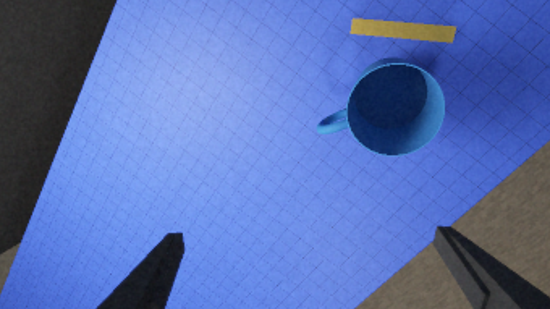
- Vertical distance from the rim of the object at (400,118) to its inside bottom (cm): 10
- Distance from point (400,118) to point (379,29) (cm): 11
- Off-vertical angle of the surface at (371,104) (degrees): 90
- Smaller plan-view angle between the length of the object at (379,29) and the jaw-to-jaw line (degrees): 6
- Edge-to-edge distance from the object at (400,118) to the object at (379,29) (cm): 2
